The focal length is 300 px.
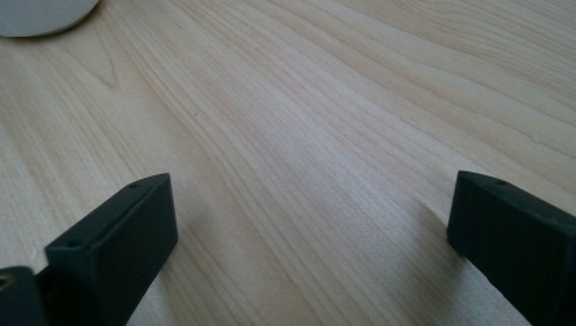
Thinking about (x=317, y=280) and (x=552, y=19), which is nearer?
(x=317, y=280)

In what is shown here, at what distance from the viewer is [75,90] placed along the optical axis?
123mm

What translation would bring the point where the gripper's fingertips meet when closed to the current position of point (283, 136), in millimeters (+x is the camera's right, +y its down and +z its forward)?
(-10, -17, 1)

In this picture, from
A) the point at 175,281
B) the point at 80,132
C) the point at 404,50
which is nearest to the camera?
the point at 175,281

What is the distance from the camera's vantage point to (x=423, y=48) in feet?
0.45

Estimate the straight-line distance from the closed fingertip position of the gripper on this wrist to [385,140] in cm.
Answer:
3.2

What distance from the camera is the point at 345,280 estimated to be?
9.0 centimetres

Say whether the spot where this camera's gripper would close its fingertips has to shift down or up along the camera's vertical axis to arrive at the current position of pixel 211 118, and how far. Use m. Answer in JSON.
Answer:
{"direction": "up", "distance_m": 0.024}

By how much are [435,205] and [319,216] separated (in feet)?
0.13

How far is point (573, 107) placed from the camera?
4.75 inches

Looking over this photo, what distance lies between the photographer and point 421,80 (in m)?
0.13

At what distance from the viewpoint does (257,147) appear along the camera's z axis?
0.365 feet

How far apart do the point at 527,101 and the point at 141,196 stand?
148 mm

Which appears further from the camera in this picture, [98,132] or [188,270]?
[98,132]

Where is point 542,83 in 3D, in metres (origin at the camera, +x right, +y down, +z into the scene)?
(0.110, -0.034, 0.127)

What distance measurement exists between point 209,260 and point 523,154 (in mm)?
120

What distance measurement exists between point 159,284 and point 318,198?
57 millimetres

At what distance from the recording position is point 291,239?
0.10 m

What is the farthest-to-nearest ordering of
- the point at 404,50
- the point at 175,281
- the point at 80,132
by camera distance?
the point at 404,50 > the point at 80,132 > the point at 175,281

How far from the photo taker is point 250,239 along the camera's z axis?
0.10 metres

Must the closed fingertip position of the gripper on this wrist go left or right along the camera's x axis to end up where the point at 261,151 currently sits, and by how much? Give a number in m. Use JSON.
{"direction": "left", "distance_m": 0.019}

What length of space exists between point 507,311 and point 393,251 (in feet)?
0.12

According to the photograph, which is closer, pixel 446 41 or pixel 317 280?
pixel 317 280

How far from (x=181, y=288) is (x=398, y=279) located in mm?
66

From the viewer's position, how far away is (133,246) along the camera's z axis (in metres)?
0.06

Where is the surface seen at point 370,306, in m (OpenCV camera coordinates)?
(0.024, 0.042, 0.087)

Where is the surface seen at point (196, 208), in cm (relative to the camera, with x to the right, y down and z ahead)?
(-3.1, 1.6, 10.0)
